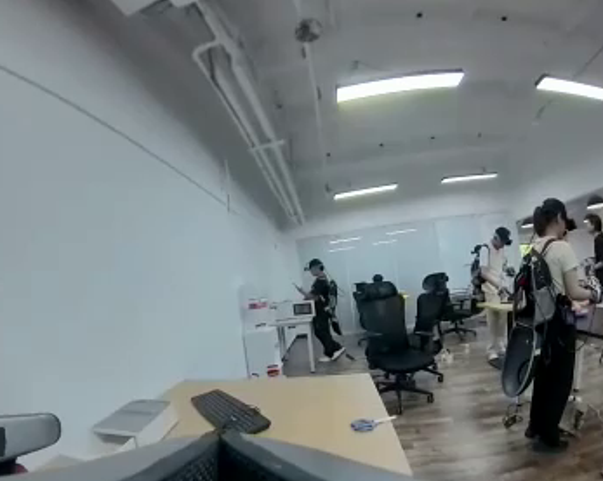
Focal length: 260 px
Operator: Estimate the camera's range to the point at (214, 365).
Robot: 1.64 meters
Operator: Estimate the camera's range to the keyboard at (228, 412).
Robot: 0.77 meters
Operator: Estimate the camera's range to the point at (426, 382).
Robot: 2.57 meters
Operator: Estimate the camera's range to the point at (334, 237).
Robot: 5.65 meters
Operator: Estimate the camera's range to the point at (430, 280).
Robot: 2.63 meters
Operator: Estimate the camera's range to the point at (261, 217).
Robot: 4.15 meters
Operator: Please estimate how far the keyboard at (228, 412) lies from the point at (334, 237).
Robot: 5.01 meters
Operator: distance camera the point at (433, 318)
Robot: 2.58 meters
